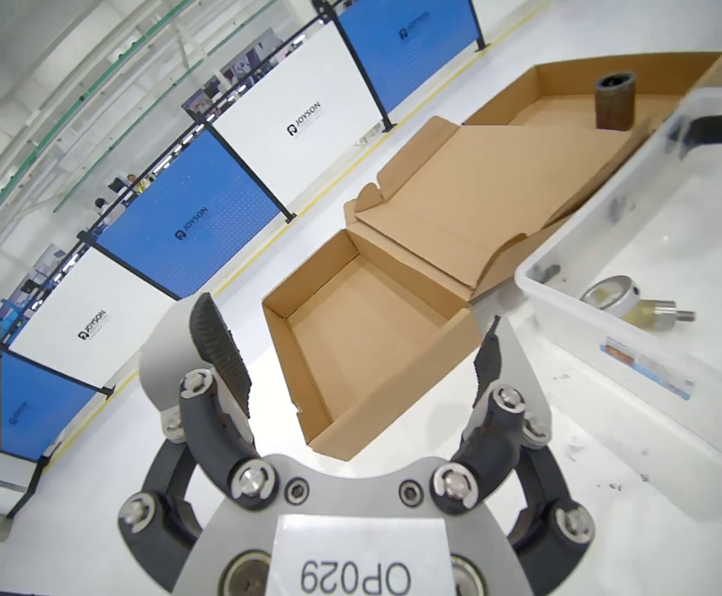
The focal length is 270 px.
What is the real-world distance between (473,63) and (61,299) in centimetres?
465.6

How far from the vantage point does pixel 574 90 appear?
472 millimetres

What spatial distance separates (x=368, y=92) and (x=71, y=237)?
163.89 inches

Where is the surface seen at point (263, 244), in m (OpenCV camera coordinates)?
(-0.928, -0.638, 2.851)

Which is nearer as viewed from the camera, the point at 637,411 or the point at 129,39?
the point at 637,411

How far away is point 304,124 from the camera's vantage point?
8.328ft

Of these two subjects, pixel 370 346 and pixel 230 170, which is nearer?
pixel 370 346

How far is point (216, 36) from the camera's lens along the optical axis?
3345 millimetres

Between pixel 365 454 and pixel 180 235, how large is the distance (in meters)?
2.969

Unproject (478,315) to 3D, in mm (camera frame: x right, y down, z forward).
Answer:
(139, 11, 294)

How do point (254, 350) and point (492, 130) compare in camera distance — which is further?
point (254, 350)

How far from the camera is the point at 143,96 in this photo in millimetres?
3483

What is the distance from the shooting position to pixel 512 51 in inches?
92.26

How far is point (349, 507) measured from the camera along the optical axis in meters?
0.057

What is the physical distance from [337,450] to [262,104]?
9.522ft

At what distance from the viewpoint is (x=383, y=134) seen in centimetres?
284.3

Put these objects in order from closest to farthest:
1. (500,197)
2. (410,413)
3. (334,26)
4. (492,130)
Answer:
(410,413)
(500,197)
(492,130)
(334,26)

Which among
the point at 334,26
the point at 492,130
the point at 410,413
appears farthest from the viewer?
the point at 334,26

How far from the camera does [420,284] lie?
350 mm

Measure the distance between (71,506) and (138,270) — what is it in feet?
6.722

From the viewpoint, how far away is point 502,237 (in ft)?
1.031

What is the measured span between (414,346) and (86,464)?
3.246 meters

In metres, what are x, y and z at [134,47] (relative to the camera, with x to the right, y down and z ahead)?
(-2.879, -3.420, 3.210)
